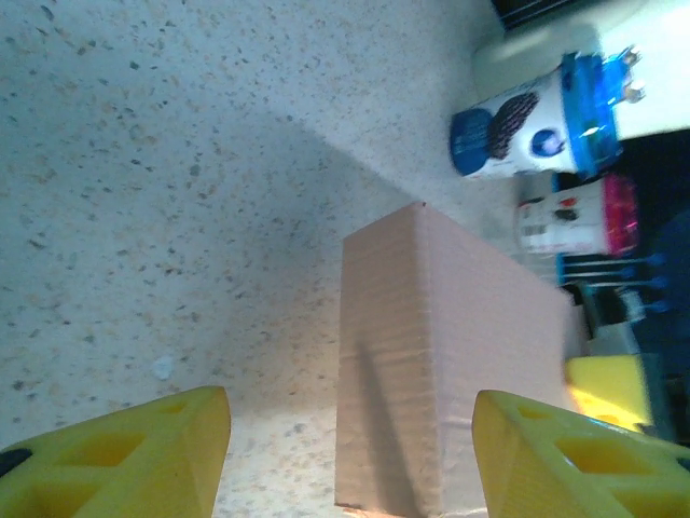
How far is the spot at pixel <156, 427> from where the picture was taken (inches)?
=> 2.8 inches
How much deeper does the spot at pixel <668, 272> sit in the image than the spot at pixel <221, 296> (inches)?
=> 18.6 inches
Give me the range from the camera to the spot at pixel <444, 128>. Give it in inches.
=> 13.7 inches
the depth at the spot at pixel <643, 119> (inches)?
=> 14.4 inches
